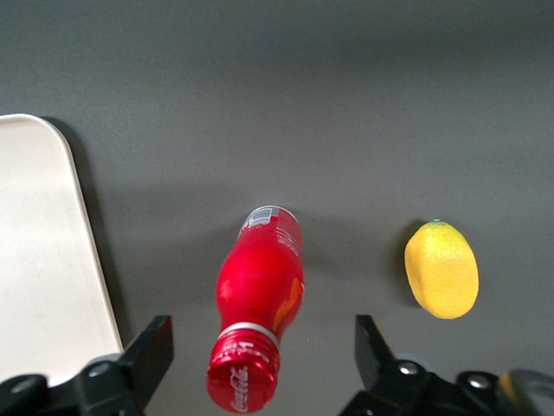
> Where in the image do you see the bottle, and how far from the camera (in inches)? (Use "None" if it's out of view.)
(260, 295), 6 in
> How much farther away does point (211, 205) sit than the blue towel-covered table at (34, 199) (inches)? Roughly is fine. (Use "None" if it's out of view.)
None
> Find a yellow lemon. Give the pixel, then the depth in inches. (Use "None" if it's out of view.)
(441, 268), 10 in
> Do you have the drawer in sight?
No
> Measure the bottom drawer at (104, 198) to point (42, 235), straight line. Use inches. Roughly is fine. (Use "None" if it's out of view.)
None
